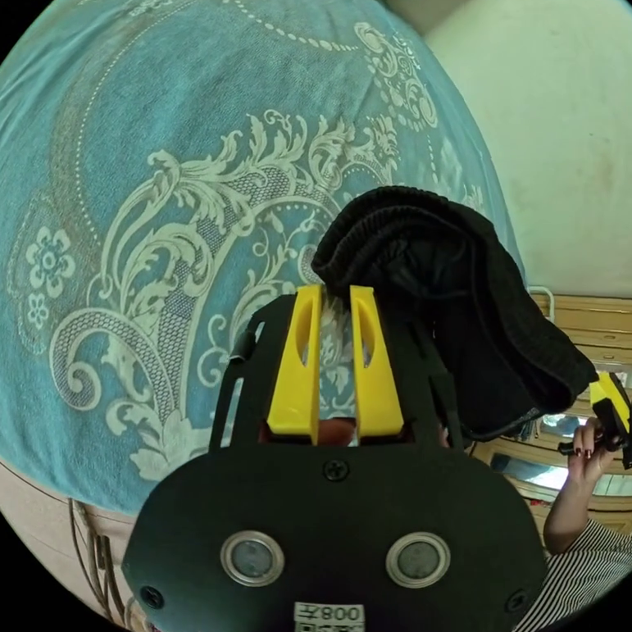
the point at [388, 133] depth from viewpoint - 8.0 inches.
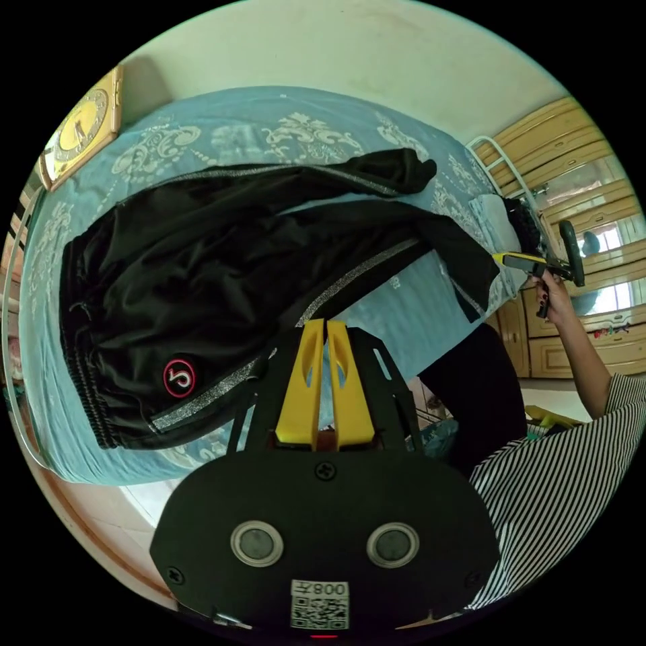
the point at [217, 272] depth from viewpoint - 7.8 inches.
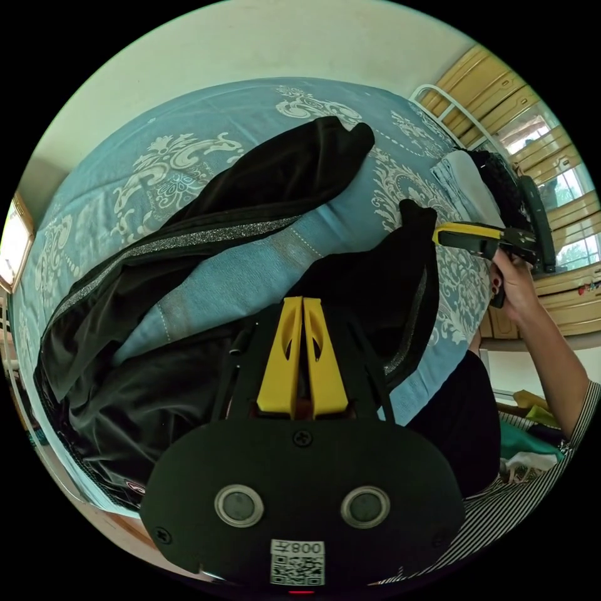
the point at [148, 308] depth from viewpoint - 5.6 inches.
